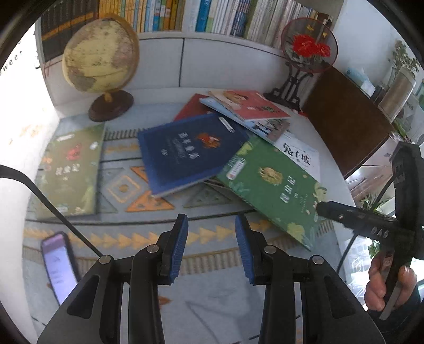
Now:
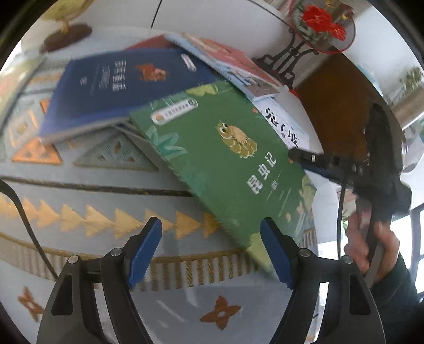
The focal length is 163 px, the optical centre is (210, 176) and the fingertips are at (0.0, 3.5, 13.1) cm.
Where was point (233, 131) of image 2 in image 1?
[267, 171]
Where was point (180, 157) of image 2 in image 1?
[247, 194]
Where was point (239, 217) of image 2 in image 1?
[279, 216]
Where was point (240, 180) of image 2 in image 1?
[276, 197]
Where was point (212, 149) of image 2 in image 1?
[259, 186]
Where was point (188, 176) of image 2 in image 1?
[252, 201]
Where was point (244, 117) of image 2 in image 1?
[271, 158]
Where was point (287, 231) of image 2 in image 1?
[307, 221]
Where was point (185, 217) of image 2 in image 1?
[252, 223]
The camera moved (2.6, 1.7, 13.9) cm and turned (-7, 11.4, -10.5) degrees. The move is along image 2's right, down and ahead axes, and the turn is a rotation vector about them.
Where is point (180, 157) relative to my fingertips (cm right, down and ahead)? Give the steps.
Match in image 1: (247, 194)
Lens distortion: small
Without the rotation = (247, 194) rotated by (7, -11.4, 10.5) degrees = (212, 177)
Disparity in x = 212 - 180 = 32 px
Pixels from centre = 212 - 210 = 2 px
Depth = (focal length * move right - pixels from centre * move ahead) / disparity = (163 * 2.6 - 2 * 13.9) / 32 = (423.8 - 27.8) / 32 = 396 / 32 = 12.4 cm
Right of the camera = (x - centre x) * depth / focal length = (180 - 210) * 12.4 / 163 = -2.3 cm
Down from the camera = (y - centre y) * depth / focal length = (157 - 176) * 12.4 / 163 = -1.4 cm
From the fingertips = (right, down, depth) - fingertips = (-2.3, -1.4, 12.4) - (0.0, 3.5, 13.1) = (-2.3, -4.9, -0.7) cm
Between the fingers? no
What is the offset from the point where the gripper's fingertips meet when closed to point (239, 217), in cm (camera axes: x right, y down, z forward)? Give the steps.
Match in image 1: (279, 216)
Lens distortion: too large to triangulate
Depth by eye: about 13.8 cm
Right of the camera: about 2.6 cm
Down from the camera: about 3.6 cm
From the fingertips = (right, down, depth) - fingertips = (2.6, 3.6, 13.8) - (0.0, 3.5, 13.1) = (2.6, 0.1, 0.7) cm
Between the fingers? maybe
